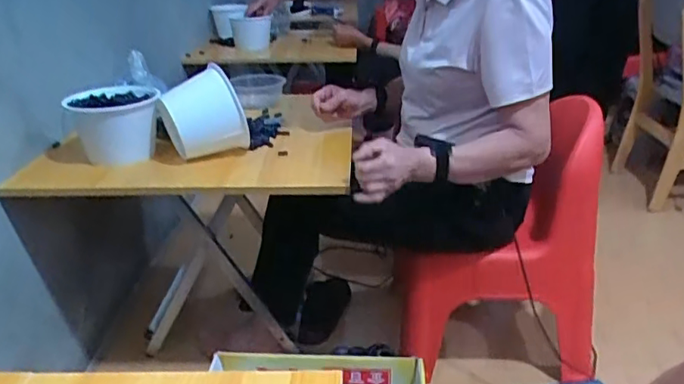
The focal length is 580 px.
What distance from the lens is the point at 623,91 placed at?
2090mm

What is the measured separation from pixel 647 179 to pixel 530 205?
112.6 centimetres

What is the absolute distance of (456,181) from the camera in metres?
0.963

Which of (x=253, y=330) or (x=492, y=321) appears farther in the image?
(x=492, y=321)

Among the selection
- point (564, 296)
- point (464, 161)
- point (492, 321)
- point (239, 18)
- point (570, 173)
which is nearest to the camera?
point (464, 161)

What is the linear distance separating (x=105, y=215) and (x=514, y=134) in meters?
0.979

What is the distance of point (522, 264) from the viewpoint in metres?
1.122

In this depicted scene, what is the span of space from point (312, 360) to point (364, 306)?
0.513m

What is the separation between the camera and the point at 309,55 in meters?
2.041

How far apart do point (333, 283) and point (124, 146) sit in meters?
0.632

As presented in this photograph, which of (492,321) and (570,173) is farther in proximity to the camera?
(492,321)

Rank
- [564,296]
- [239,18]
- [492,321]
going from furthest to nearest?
1. [239,18]
2. [492,321]
3. [564,296]

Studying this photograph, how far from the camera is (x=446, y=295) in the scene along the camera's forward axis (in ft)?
3.935

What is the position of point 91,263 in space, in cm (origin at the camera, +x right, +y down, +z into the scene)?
(-61.7, 17.7, 143.4)

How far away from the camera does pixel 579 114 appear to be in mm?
1184

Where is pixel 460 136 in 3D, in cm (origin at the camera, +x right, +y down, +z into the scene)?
(20.2, -9.5, 98.9)

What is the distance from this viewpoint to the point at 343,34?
76.16 inches

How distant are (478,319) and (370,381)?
1.629 feet

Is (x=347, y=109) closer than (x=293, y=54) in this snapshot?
Yes

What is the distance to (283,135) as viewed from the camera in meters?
1.165

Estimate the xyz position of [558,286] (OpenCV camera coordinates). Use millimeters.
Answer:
(444, 193, 1192)

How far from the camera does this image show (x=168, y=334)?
4.498ft
